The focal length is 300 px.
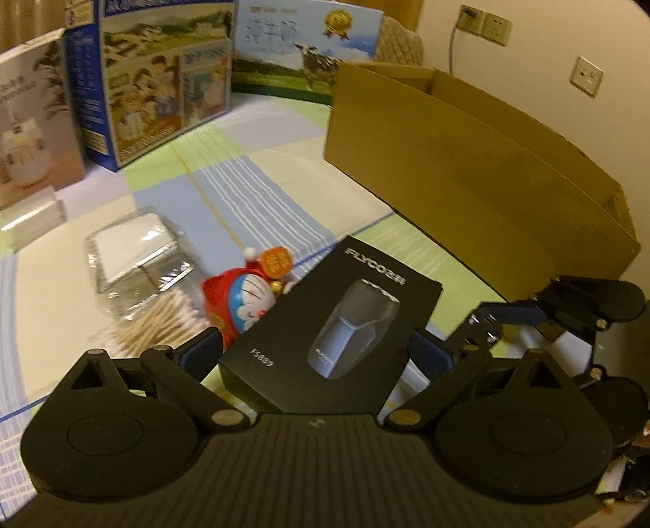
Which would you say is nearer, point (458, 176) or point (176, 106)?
point (458, 176)

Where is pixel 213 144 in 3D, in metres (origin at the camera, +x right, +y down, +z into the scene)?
(-0.131, -0.142, 0.350)

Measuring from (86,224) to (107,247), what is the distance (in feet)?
0.320

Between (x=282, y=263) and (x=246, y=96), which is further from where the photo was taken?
(x=246, y=96)

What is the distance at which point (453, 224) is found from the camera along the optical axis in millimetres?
258

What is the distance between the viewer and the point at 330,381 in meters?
0.134

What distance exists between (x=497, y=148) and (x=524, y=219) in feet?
0.195

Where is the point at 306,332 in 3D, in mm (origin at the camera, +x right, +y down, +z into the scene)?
(-6, 38, 151)

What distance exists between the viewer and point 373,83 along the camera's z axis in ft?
0.828

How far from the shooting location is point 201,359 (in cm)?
11.5

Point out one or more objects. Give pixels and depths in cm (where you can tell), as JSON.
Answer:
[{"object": "open brown cardboard box", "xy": [479, 179], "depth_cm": 21.6}, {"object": "clear plastic box", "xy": [134, 252]}, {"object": "black FLYCO shaver box", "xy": [333, 333], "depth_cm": 15.2}, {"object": "cotton swab pack", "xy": [159, 325], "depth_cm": 16.5}]

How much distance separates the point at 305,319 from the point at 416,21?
1007 mm

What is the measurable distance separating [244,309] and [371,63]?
0.990ft

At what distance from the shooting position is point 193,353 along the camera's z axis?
0.110m

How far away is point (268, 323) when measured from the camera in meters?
0.150

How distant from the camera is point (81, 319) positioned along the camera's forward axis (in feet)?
0.553

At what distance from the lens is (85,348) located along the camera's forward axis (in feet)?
0.510

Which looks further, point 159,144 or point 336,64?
point 336,64
